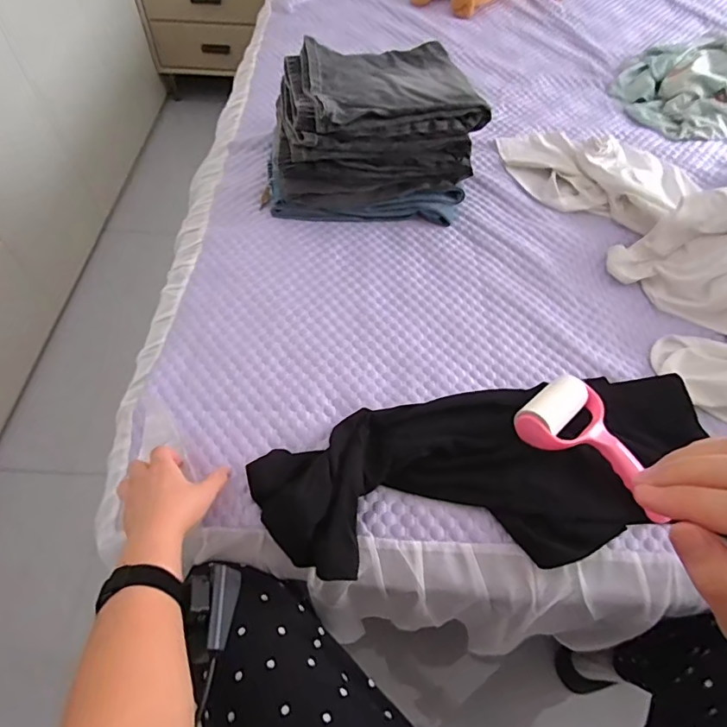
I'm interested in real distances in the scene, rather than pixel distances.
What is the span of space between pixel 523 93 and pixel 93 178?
4.225ft

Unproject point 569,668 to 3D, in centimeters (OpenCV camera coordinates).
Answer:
(38.9, 57.6, 91.1)

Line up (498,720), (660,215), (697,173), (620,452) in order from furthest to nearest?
(498,720)
(697,173)
(660,215)
(620,452)

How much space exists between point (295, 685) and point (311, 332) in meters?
0.432

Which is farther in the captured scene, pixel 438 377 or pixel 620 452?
pixel 438 377

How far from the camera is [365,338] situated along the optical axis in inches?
28.14

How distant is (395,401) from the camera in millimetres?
645

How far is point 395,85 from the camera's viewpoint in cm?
80.5

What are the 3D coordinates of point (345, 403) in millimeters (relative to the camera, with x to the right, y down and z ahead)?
(-24, 53, 641)

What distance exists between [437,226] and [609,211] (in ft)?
1.094

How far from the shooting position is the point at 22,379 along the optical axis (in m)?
1.233

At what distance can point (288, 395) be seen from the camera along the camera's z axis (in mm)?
639

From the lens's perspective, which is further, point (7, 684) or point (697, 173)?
point (697, 173)

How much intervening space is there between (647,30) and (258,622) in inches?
74.43

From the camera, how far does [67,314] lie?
4.559 ft

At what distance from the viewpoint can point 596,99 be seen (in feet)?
4.021

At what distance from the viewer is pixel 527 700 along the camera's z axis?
1.285 m

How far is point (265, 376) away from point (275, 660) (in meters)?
0.334

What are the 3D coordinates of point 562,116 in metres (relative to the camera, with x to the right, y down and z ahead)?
(0.477, -0.593, 1.158)

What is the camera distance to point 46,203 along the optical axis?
131.6 centimetres

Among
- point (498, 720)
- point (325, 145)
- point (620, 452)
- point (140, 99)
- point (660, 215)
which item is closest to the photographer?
point (620, 452)

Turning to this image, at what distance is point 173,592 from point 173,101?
2.165 meters

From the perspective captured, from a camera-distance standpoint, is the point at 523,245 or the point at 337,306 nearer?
the point at 337,306
